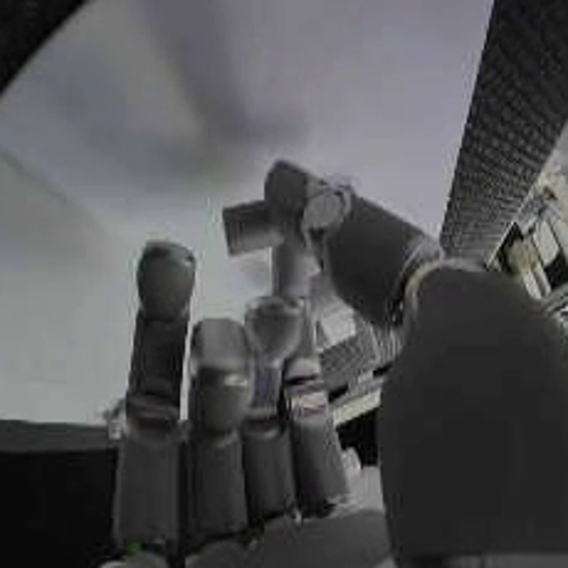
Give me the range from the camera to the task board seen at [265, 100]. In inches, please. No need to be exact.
Approx. 4 inches.
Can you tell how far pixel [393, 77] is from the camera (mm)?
Approx. 115 millimetres.
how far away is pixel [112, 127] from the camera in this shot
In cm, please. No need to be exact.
Approx. 10 centimetres.
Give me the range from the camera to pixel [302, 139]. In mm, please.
Approx. 130 millimetres.
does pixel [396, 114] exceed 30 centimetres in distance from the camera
No.
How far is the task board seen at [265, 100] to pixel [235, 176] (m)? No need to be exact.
Approx. 0.03 metres.
